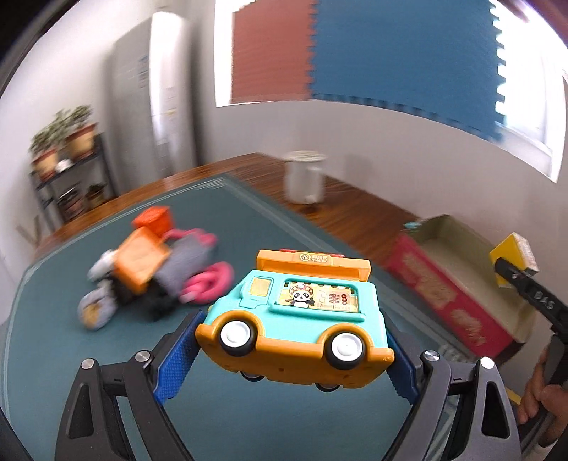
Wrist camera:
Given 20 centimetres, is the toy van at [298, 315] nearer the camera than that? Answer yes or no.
yes

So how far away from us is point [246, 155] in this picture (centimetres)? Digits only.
82.2

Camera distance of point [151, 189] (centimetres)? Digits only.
59.7

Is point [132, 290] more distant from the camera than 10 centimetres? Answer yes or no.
yes

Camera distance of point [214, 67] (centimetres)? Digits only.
86.7

